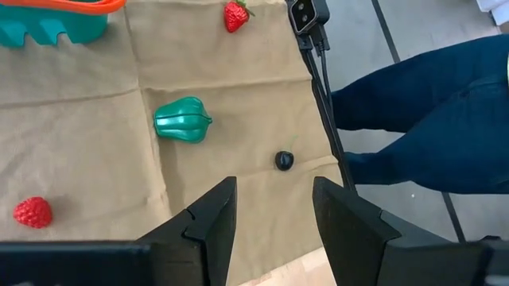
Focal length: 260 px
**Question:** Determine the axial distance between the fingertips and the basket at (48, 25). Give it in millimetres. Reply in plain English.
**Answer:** 147 mm from the fingertips.

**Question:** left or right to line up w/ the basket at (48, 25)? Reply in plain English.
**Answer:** I'm going with left.

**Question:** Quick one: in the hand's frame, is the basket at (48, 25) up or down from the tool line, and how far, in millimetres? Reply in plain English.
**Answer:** 78 mm up in the wrist view.

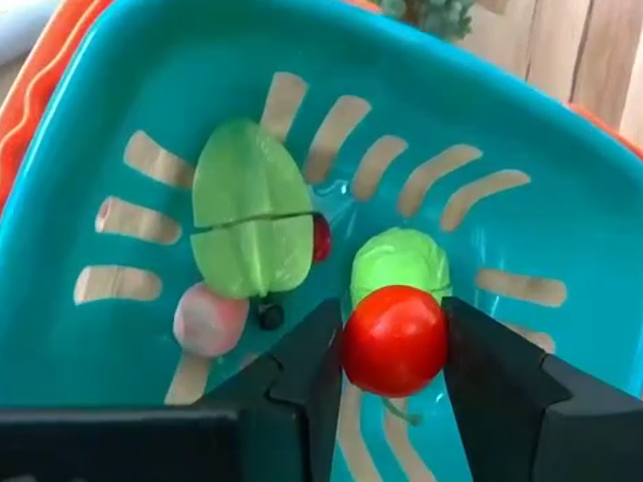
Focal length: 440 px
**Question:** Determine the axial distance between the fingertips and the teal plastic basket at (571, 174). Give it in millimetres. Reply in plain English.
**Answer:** 79 mm from the fingertips.

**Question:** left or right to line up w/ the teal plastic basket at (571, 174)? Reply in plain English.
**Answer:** I'm going with right.

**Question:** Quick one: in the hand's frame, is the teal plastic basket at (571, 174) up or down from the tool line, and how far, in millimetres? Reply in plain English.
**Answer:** 22 mm up in the wrist view.

